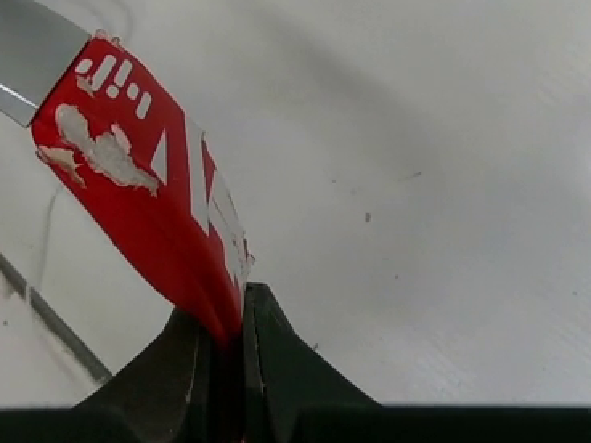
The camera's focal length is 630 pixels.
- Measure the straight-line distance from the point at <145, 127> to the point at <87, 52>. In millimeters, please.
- 14 millimeters
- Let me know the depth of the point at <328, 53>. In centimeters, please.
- 34.9 centimeters
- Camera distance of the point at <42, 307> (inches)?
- 18.2 inches
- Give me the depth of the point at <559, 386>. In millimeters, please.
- 326 millimeters
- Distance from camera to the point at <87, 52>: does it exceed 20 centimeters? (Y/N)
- N
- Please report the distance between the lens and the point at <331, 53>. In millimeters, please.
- 349 millimeters
